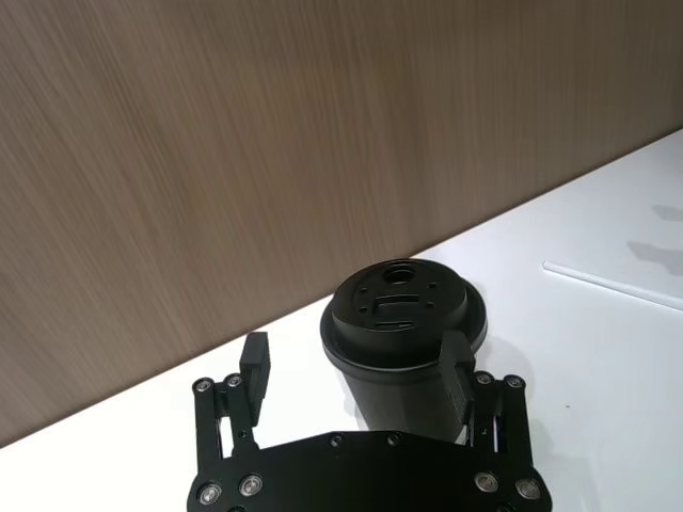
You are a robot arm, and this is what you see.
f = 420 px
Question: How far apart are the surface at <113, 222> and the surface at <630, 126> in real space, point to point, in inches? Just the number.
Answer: 24.5

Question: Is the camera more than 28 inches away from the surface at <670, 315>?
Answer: nope

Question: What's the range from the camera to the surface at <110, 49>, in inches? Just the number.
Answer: 10.8

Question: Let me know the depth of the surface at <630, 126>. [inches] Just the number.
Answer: 21.8

